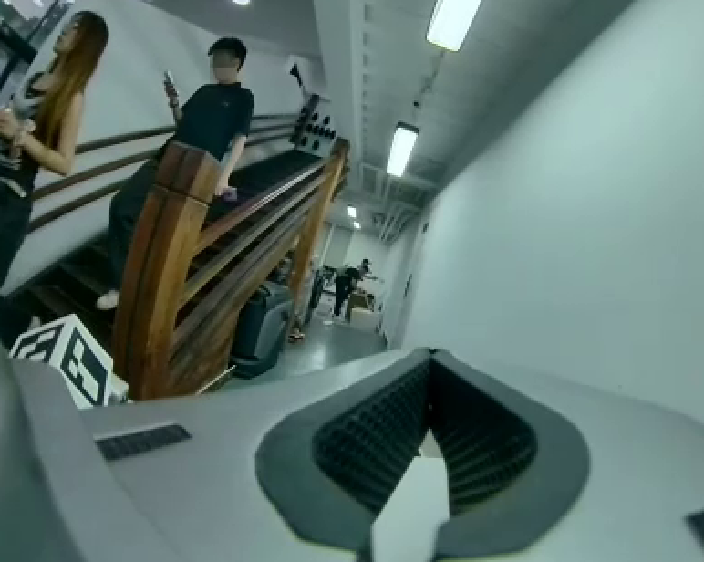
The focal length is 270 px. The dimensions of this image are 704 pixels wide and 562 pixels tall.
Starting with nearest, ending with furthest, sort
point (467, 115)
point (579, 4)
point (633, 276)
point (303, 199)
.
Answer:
point (633, 276), point (579, 4), point (467, 115), point (303, 199)

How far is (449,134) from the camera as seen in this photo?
2.252 m

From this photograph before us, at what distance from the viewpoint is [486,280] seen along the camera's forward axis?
1.246 meters

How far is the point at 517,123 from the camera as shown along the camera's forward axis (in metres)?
1.168

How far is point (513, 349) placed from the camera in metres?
0.870

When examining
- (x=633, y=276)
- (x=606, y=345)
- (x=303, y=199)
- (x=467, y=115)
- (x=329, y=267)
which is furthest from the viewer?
(x=329, y=267)

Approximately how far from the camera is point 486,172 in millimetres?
1558

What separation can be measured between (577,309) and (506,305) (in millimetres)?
416

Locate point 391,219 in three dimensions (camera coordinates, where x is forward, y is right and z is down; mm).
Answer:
(3820, 540, -863)

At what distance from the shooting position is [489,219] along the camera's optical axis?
134.6 cm

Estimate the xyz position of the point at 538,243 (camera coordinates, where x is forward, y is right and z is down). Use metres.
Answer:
(0.828, 0.666, -0.113)

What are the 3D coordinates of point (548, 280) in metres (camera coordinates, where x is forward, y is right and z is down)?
(0.740, 0.621, 0.023)

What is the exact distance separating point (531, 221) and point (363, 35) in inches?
65.01

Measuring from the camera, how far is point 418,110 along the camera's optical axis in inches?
80.98

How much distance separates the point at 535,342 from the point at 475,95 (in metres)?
1.823

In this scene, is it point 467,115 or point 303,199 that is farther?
point 303,199

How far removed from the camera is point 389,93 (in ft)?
6.494

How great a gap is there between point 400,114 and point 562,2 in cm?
173.6

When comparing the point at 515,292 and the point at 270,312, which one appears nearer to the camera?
the point at 515,292

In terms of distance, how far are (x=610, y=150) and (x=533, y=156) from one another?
1.675ft

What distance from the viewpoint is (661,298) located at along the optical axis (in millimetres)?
326

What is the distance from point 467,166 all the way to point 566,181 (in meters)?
1.510

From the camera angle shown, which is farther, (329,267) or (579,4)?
(329,267)
